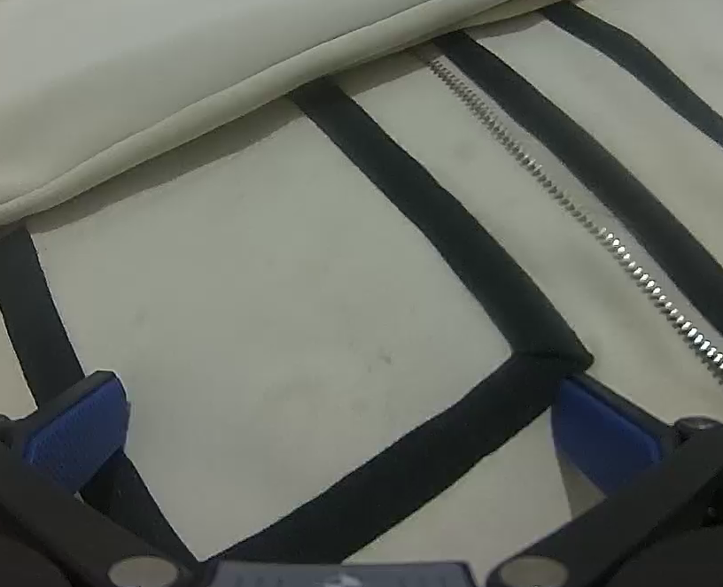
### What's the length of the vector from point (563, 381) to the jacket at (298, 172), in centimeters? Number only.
9.5

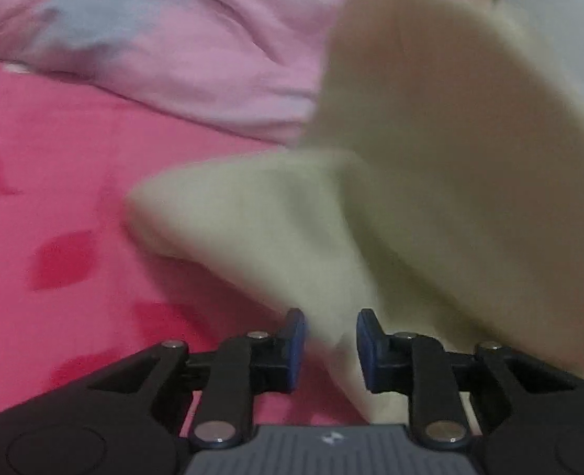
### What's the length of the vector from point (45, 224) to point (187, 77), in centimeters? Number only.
20.4

